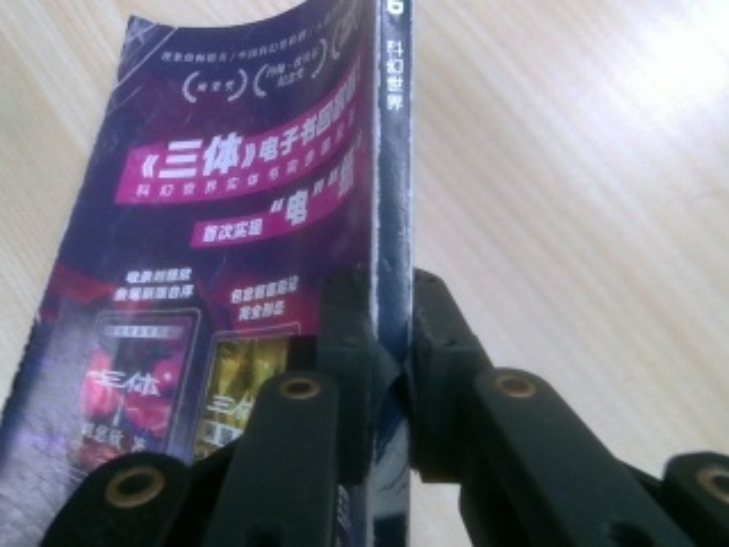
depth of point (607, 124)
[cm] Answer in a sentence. Looking through the camera, point (607, 124) is about 24.5cm away.
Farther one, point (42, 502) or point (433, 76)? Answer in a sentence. Comparing point (433, 76) and point (42, 502), the more distant object is point (433, 76).
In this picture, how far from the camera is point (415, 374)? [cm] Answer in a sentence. The distance from the camera to point (415, 374) is 8.3cm.
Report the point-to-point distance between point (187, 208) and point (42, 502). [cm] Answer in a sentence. The 3D distance between point (187, 208) and point (42, 502) comes to 11.8cm.
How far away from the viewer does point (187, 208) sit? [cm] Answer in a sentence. The scene depth at point (187, 208) is 19.3cm.
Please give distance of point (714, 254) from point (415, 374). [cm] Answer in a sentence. The estimated distance from point (415, 374) to point (714, 254) is 21.8cm.
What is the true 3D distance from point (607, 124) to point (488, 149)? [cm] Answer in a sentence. Between point (607, 124) and point (488, 149), the distance is 6.2cm.
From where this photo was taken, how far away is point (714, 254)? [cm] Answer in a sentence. The z-distance from the camera to point (714, 254) is 23.8cm.
